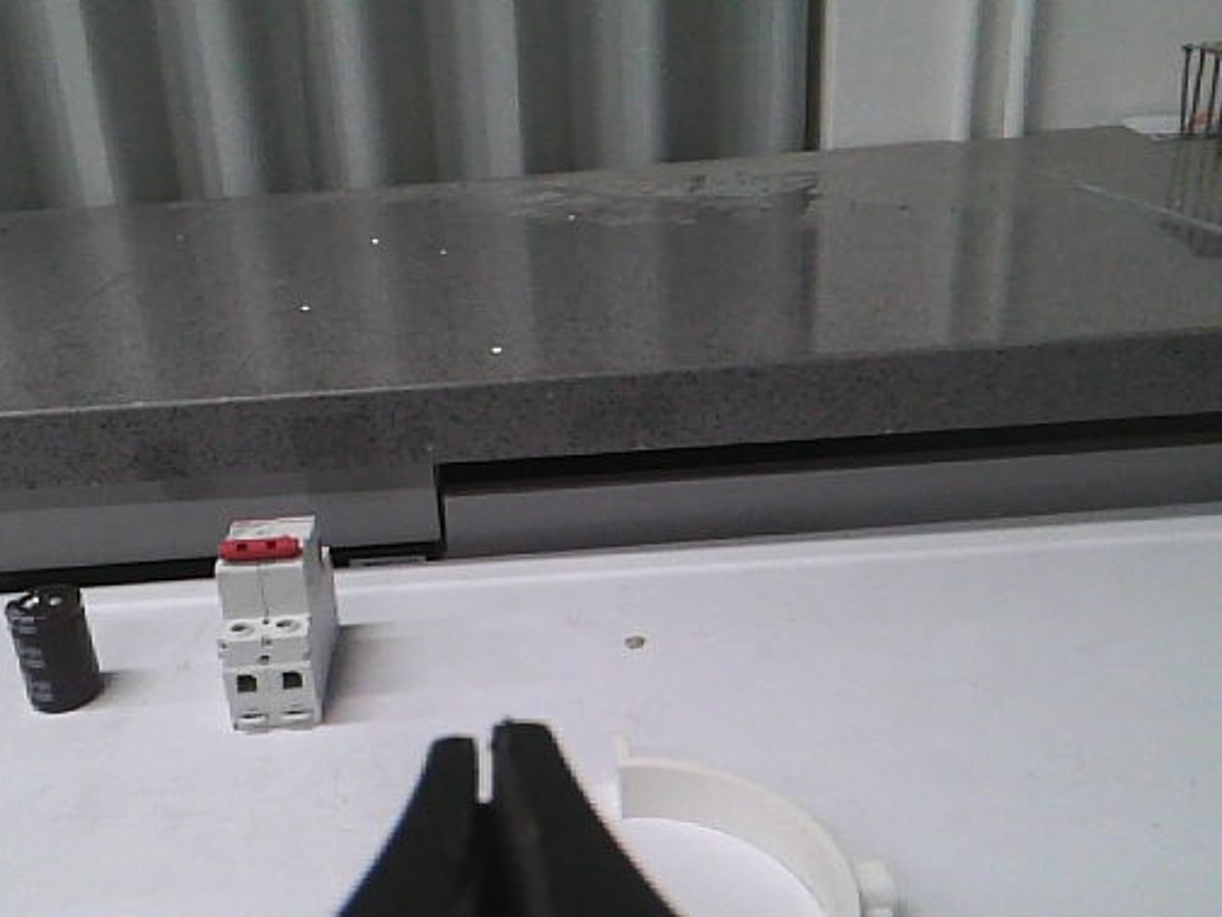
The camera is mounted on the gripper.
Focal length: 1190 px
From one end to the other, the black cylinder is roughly 0.054 m.
